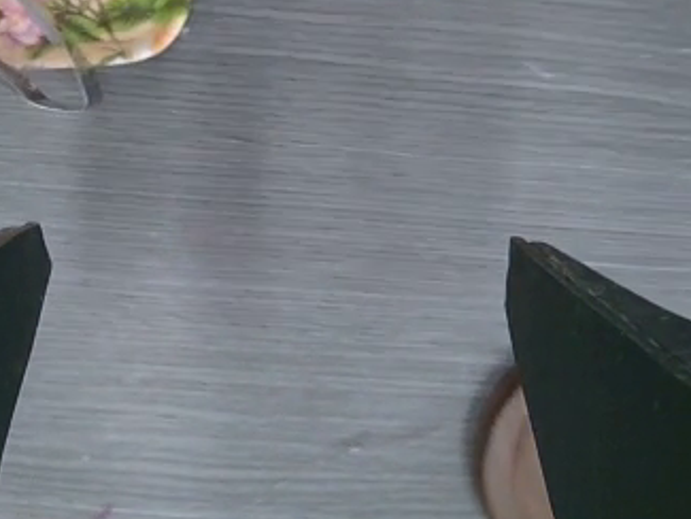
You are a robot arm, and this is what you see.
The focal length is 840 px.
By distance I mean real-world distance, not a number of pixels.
Tell me how far it is between pixel (249, 422) and pixel (339, 462). Tell me briefly.

About 1.5 inches.

Guess how far pixel (341, 126) is from the lens. Tell me briefly.

Roughly 11.8 inches.

is pixel (579, 84) further away than 30 inches from cam
Reply YES or NO.

NO

Give an estimate of the distance between pixel (66, 118) and pixel (579, 84). Answer in a sentence.

It comes to 7.4 inches.

